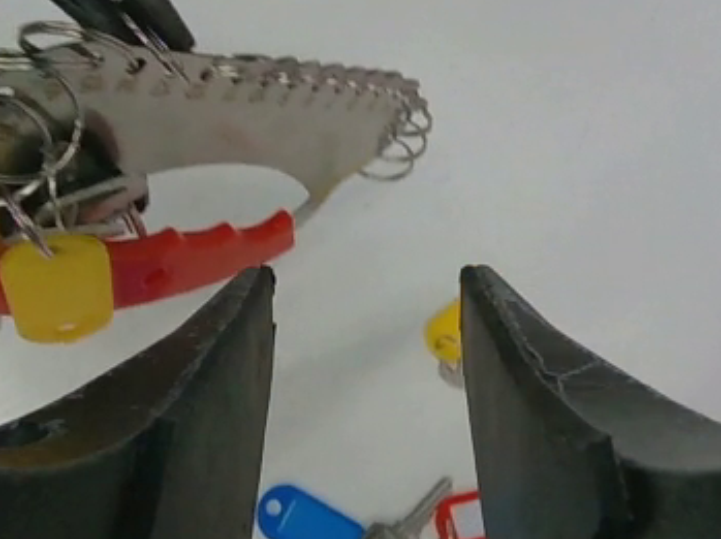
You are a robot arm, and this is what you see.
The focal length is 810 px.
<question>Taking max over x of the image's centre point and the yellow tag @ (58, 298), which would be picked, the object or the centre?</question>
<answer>The centre</answer>
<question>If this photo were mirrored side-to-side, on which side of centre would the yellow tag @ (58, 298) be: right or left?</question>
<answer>Right</answer>
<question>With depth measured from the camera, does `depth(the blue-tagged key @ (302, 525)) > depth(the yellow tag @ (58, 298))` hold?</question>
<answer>Yes</answer>
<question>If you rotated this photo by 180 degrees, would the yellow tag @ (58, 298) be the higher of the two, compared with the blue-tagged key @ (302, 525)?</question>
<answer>No</answer>
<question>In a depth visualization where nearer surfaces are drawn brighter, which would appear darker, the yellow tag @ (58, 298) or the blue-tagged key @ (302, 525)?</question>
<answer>The blue-tagged key</answer>
